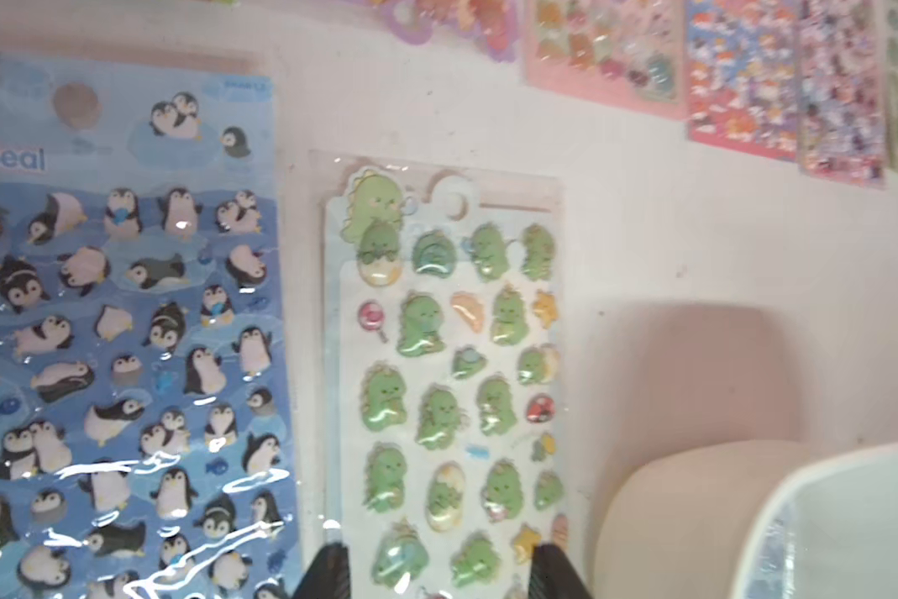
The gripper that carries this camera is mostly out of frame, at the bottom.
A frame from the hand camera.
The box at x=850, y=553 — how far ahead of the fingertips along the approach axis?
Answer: 10.9 cm.
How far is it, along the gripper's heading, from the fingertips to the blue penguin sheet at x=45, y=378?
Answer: 4.8 cm.
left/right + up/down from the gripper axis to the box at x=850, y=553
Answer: Right by 18.8 cm; down by 13.6 cm.
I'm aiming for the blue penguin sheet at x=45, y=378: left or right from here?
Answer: Left.
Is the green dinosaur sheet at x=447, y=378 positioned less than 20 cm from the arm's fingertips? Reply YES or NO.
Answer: YES.
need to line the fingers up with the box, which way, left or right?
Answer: Right.
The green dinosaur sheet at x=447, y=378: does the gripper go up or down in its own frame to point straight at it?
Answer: Down.
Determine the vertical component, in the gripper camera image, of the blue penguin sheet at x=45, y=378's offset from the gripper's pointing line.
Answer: Up by 0.3 cm.
